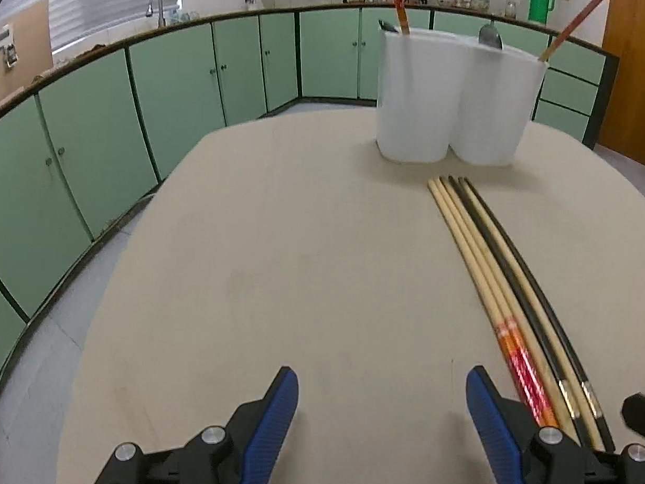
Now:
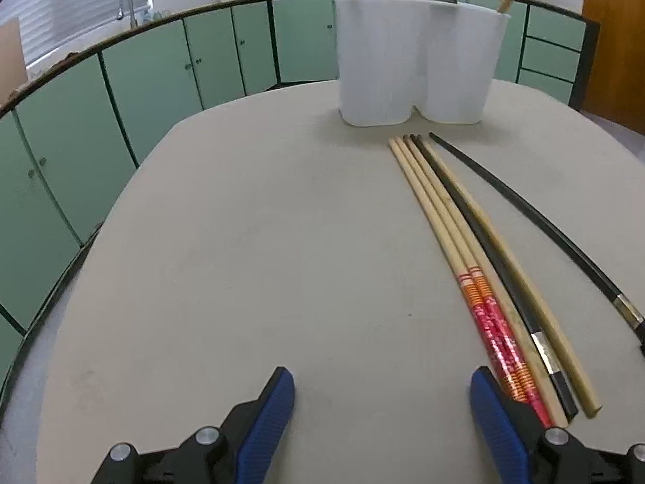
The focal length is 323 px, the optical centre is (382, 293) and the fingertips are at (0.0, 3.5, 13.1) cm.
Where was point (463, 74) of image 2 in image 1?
[499, 118]
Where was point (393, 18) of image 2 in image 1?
[439, 58]
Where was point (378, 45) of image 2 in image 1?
[426, 85]
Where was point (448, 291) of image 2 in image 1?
[482, 337]
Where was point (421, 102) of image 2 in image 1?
[456, 141]
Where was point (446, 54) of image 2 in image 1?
[485, 97]
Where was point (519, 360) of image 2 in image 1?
[548, 405]
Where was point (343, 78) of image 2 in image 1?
[383, 111]
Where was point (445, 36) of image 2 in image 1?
[486, 80]
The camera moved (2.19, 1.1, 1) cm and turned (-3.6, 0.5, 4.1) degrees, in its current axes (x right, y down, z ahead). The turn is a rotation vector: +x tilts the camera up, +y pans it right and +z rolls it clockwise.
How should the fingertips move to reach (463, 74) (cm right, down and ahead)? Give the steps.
Match in image 1: (499, 118)
Lens distortion: too large to triangulate
Depth ≈ 22.8 cm
Right of the camera ≈ 7.1 cm
Down from the camera ≈ -19.2 cm
From the fingertips = (right, down, depth) − fingertips = (7.1, -19.2, 22.8) − (0.0, 3.5, 13.1) = (7.1, -22.7, 9.7) cm
Between the fingers? no
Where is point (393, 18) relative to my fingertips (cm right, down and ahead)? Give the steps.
Match in image 1: (439, 58)
Lens distortion: too large to triangulate
Depth ≈ 17.3 cm
Right of the camera ≈ 0.8 cm
Down from the camera ≈ -20.3 cm
From the fingertips = (right, down, depth) − fingertips = (0.8, -20.3, 17.3) − (0.0, 3.5, 13.1) = (0.8, -23.8, 4.2) cm
Between the fingers? no
